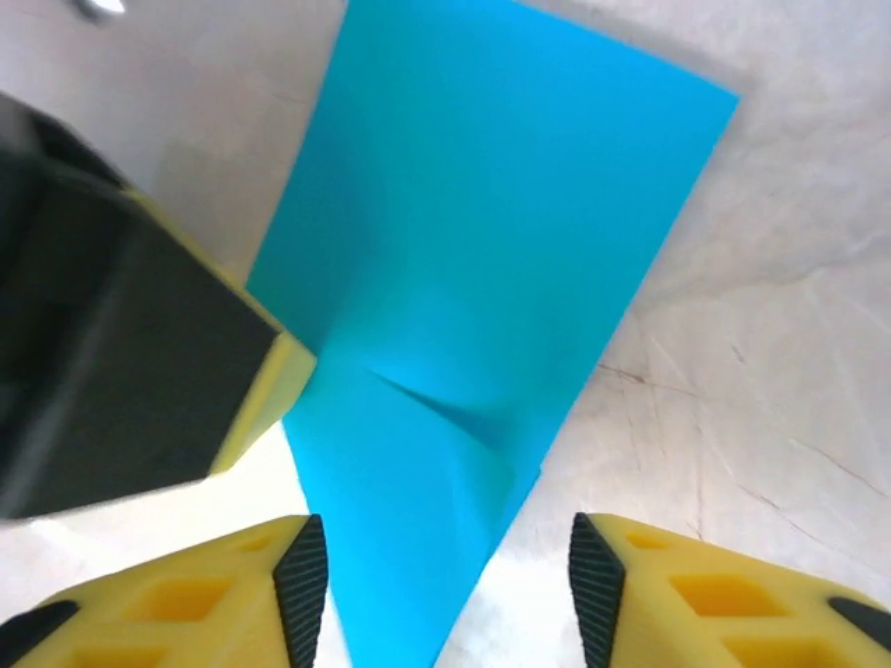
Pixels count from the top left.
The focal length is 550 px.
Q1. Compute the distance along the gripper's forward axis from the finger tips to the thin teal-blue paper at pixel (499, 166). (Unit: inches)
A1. Around 2.9 inches.

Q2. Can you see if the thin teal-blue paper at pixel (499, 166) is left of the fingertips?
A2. No.

